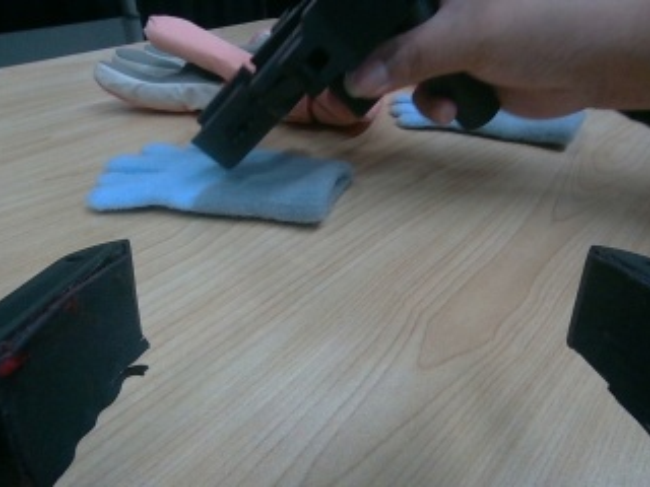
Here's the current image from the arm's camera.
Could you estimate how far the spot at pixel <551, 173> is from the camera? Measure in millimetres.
Around 275 millimetres.
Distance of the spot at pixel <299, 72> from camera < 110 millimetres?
no
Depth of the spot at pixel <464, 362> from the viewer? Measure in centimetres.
15.8 centimetres.
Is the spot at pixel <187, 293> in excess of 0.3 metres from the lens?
no
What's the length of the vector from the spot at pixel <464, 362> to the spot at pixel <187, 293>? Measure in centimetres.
About 11.0 centimetres apart.
